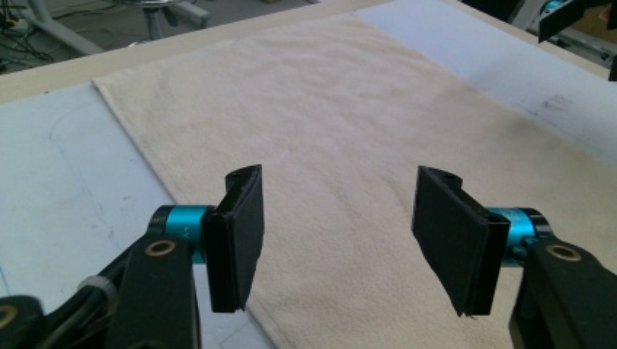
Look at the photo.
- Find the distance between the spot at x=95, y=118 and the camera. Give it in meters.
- 0.261 meters.
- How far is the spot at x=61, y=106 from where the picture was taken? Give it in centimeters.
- 26.3 centimeters.
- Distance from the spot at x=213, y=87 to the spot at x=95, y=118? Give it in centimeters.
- 10.4 centimeters.
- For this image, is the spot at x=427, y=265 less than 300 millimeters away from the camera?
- Yes.
